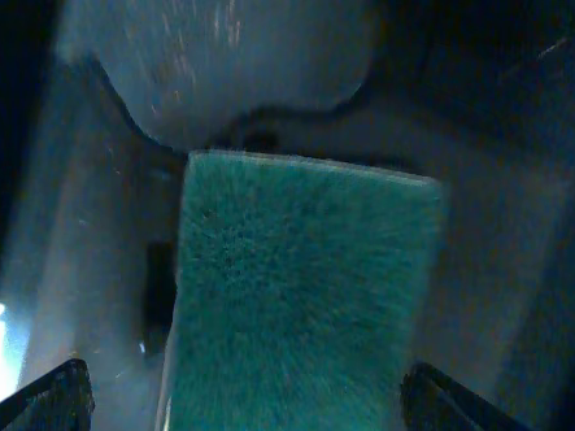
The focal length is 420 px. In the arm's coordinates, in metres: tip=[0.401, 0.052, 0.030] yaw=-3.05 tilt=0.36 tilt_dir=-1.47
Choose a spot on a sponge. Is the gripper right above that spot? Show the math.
Sponge: pixel (304, 299)
Where the gripper would land: (244, 381)
Offset right in the picture ~ 0.014 m
Offset up in the picture ~ 0.020 m
Picture right, in the arm's axes = (cos(yaw), sin(yaw)) = (cos(-3.05), sin(-3.05)) = (-0.996, -0.091)
Picture up, in the arm's axes = (-sin(yaw), cos(yaw)) = (0.091, -0.996)
Move = offset right * picture right + offset up * picture up = 0.014 * (-0.996, -0.091) + 0.020 * (0.091, -0.996) = (-0.012, -0.021) m
Goal = tip + move = (0.401, 0.052) + (-0.012, -0.021) = (0.389, 0.031) m
Length of the move = sqrt((-0.012)**2 + (-0.021)**2) = 0.024 m
Lined up (within 0.02 m)? 0.024 >= 0.02, so no
